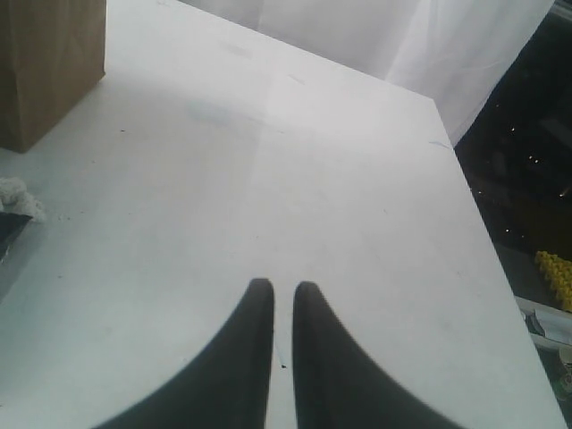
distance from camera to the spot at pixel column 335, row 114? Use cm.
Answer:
58.0
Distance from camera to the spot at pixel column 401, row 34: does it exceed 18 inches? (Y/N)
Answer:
Y
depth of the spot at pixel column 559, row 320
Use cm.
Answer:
156.7
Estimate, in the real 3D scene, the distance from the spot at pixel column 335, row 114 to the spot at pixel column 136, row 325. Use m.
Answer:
0.398
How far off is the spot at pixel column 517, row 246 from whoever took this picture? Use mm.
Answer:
1916
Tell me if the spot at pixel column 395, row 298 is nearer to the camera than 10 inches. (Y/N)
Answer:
N
